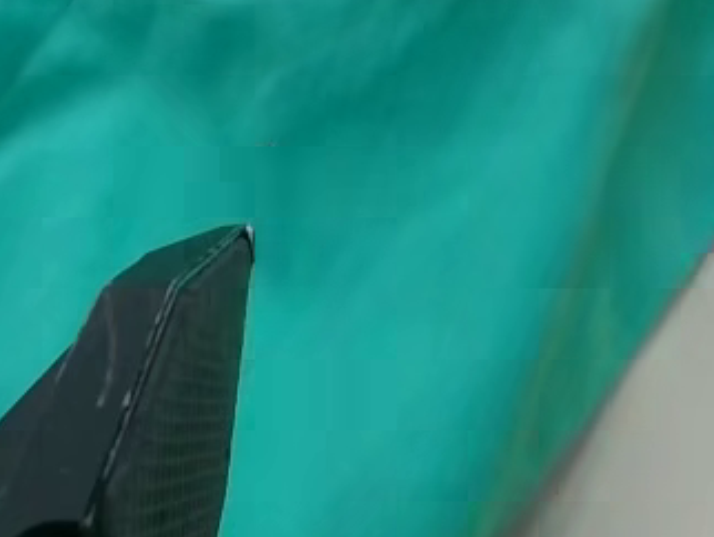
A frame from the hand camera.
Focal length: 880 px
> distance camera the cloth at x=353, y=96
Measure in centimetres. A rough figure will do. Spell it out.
Seventeen centimetres.
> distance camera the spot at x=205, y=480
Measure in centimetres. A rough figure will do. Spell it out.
Eight centimetres.
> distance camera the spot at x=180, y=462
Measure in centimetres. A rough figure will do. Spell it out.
Seven centimetres.
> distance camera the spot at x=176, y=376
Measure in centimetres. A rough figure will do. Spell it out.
Seven centimetres.
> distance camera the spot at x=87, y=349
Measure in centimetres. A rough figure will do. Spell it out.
Seven centimetres.
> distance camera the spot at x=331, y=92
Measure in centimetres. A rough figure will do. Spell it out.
Seventeen centimetres.
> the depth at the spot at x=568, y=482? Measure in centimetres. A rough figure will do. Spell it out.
Fifteen centimetres.
